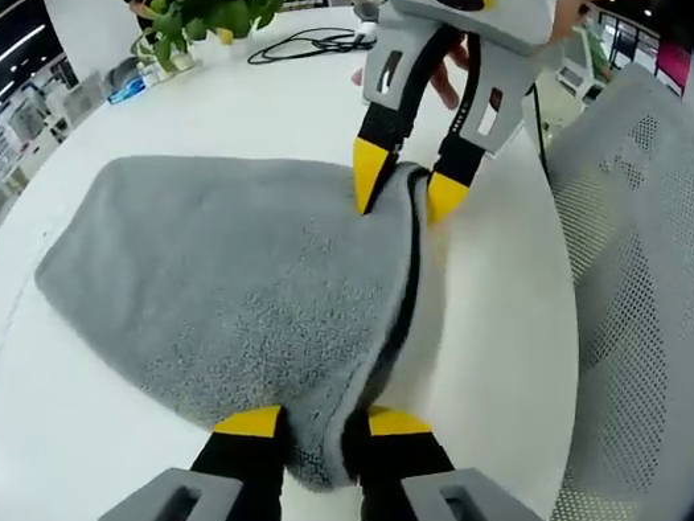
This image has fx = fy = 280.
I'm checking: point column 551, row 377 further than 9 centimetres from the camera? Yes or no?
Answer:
yes
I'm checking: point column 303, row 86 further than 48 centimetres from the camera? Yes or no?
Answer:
no
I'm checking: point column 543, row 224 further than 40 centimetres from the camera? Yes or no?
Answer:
no
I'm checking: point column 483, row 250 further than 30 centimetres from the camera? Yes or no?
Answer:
no
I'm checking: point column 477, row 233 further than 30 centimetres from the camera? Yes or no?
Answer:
no
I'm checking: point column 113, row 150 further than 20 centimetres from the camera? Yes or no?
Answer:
yes
